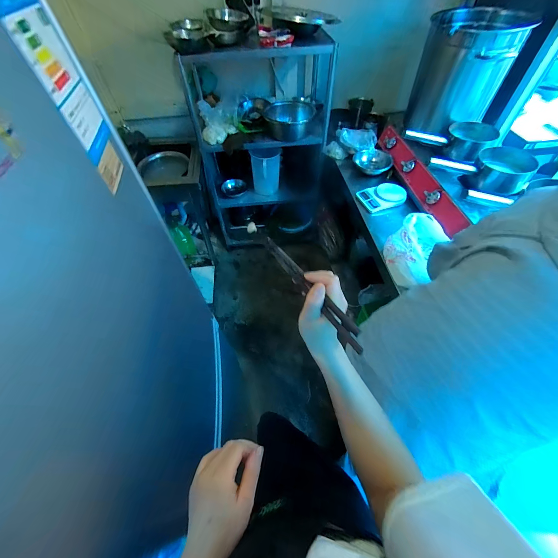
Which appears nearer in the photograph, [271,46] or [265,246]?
[271,46]

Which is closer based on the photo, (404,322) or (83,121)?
(83,121)

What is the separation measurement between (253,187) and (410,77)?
3.518 feet

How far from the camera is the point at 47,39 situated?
0.853 ft

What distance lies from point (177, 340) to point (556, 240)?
0.770m

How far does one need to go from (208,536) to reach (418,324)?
1.362ft

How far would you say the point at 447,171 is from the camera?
102.5 centimetres

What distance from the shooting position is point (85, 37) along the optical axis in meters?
1.293

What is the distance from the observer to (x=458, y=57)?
3.239 ft

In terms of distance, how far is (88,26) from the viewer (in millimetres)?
1276

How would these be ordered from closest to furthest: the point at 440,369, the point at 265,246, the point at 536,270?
the point at 536,270 < the point at 440,369 < the point at 265,246

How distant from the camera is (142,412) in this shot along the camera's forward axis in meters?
0.617

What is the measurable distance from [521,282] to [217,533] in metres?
0.484

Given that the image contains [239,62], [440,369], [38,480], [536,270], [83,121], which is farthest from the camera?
[239,62]

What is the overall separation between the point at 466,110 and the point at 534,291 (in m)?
1.136

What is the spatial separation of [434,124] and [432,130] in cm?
2.1

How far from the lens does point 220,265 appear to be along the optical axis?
1.910m

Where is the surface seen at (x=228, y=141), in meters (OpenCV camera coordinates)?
(-0.264, -0.712, 1.321)

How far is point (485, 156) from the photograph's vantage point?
3.294 ft

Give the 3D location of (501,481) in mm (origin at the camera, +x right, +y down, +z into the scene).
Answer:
(461, 418, 527)

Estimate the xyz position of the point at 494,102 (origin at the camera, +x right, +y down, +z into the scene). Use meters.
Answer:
(0.952, -0.781, 1.126)

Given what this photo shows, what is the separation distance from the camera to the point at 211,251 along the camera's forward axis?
6.235ft

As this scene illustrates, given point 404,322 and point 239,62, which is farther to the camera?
point 239,62
